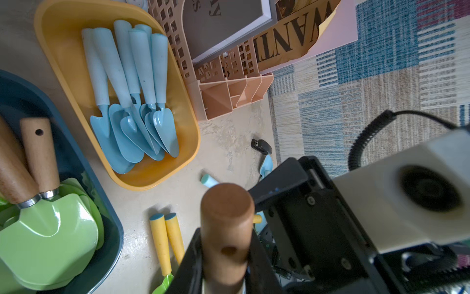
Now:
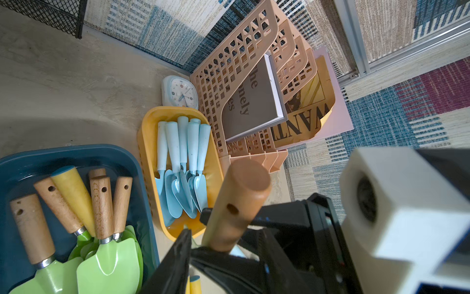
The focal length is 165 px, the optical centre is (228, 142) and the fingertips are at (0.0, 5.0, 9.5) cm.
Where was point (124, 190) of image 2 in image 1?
[37, 137]
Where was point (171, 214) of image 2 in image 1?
[127, 159]
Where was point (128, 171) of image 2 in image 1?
[39, 107]
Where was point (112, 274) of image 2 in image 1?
[58, 234]
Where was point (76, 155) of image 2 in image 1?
out of view
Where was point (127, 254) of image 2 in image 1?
[71, 212]
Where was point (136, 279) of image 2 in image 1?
[95, 234]
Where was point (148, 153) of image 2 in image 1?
[61, 78]
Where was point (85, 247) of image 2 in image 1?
[4, 212]
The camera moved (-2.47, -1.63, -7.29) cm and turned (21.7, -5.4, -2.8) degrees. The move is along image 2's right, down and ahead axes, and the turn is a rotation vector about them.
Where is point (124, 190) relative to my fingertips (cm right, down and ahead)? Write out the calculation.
Match in image 1: (37, 137)
Lens distortion: small
Without the rotation = (37, 137) rotated by (-21.7, 5.4, 2.8) degrees = (61, 190)
Parallax in x = 61 - 124 = -63 px
Pixels from centre = 61 - 228 = -167 px
Depth = (focal length * move right - pixels from centre * move ahead) / parallax = (165 * (-2.47) - (-167) * (-7.29)) / (-63) = (-407.55 - 1217.43) / (-63) = -1624.98 / (-63) = 25.8 cm
Right of the camera: about -16.2 cm
Down from the camera: about 7.1 cm
Offset = (right, down, depth) - fingertips = (-16.2, 7.1, 25.8) - (0.0, 5.0, 9.5) = (-16.2, 2.1, 16.3) cm
Between the fingers? no
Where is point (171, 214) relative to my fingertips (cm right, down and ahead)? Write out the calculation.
Match in image 1: (127, 159)
Lens distortion: small
Without the rotation = (127, 159) rotated by (-21.7, 5.4, 2.8) degrees = (135, 220)
Parallax in x = 135 - 171 = -36 px
Pixels from centre = 135 - 228 = -93 px
Depth = (focal length * move right - pixels from centre * move ahead) / parallax = (165 * (-2.47) - (-93) * (-7.29)) / (-36) = (-407.55 - 677.97) / (-36) = -1085.52 / (-36) = 30.2 cm
Right of the camera: about -10.4 cm
Down from the camera: about 12.4 cm
Offset = (right, down, depth) - fingertips = (-10.4, 12.4, 30.2) - (0.0, 5.0, 9.5) = (-10.4, 7.4, 20.7) cm
Between the fingers? no
